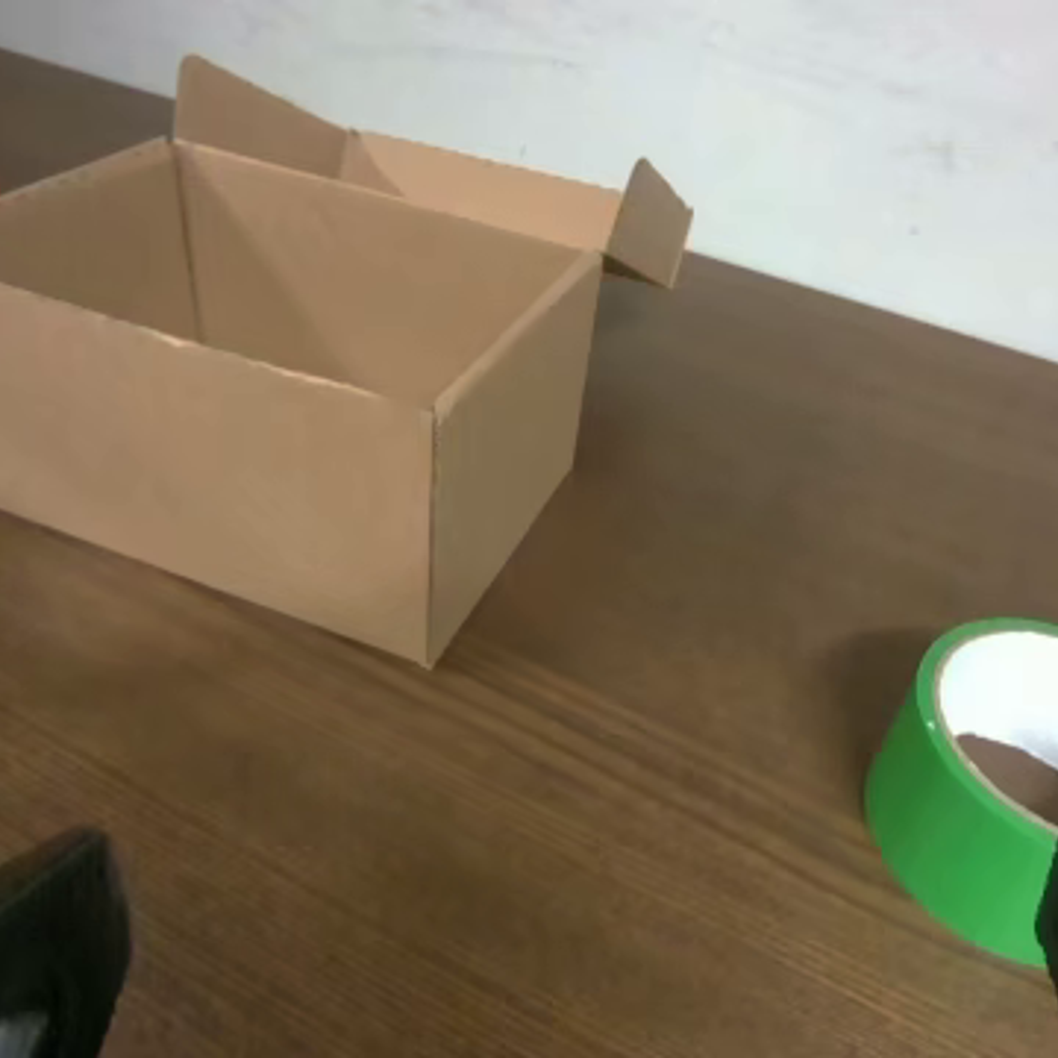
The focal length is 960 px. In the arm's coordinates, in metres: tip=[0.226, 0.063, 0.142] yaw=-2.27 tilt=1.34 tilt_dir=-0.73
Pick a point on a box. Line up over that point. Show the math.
Box: pixel (251, 327)
Where the gripper would land: below the picture
Gap right in the picture ≈ -0.143 m
Gap up in the picture ≈ 0.341 m
Picture right, in the arm's axes = (cos(yaw), sin(yaw)) = (cos(-2.27), sin(-2.27)) = (-0.644, -0.765)
Picture up, in the arm's axes = (-sin(yaw), cos(yaw)) = (0.765, -0.644)
Move = gap right × picture right + gap up × picture up = -0.143 × (-0.644, -0.765) + 0.341 × (0.765, -0.644) = (0.353, -0.110) m
Goal = tip + move = (0.226, 0.063) + (0.353, -0.110) = (0.579, -0.047) m
Length of the move = √(0.353² + (-0.110)²) = 0.370 m
Lined up already (within 0.02 m)? 0.370 ≥ 0.02, so no
